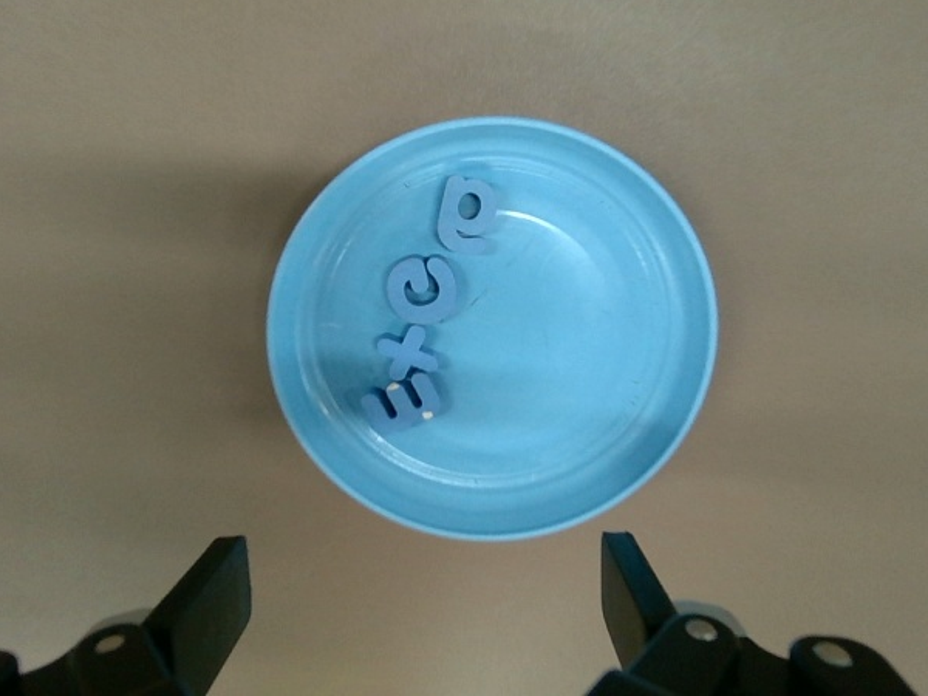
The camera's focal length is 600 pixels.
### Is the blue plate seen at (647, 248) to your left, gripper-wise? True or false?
False.

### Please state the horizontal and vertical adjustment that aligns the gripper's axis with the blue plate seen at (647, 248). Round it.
Right: 0.09 metres, up: 0.08 metres.

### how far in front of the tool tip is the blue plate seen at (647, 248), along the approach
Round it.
0.11 metres.

